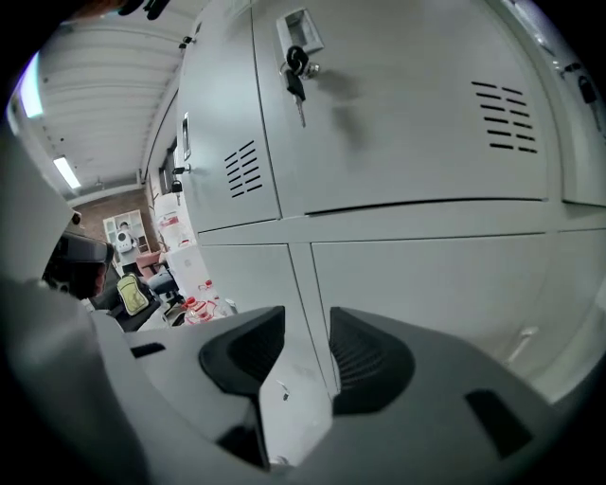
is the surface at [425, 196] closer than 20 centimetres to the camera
yes
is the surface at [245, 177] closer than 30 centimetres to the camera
yes
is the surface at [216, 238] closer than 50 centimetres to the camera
yes
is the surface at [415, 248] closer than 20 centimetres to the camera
yes
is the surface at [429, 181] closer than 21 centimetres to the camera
yes
